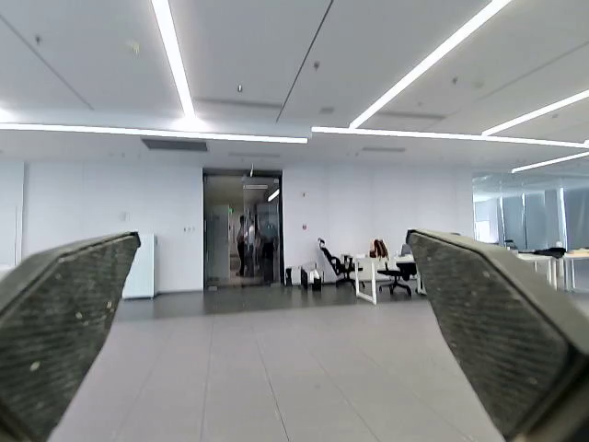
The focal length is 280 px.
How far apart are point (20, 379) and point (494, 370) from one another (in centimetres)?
9.2

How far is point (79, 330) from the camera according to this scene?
6.6 cm

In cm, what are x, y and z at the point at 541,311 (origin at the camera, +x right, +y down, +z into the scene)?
(4.3, 1.4, 4.8)

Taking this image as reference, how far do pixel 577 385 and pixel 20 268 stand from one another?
0.103m

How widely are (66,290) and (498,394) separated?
0.094m

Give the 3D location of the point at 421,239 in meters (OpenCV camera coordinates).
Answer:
(0.039, 0.002, 0.083)

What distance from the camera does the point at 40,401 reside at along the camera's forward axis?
0.054 meters

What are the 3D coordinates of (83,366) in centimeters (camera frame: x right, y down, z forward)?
(-5.0, 3.3, 6.7)

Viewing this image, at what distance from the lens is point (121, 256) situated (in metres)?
0.085

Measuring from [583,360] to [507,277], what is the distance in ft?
0.056

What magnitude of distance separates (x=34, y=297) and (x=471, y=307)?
9.1 cm

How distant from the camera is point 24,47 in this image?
1.909m

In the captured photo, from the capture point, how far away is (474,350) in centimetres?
6.3

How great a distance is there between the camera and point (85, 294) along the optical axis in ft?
0.225

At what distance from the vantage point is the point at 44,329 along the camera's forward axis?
55 mm

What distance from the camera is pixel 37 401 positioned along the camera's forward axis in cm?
5.3

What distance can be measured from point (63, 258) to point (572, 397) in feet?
0.327

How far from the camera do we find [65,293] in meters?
0.061
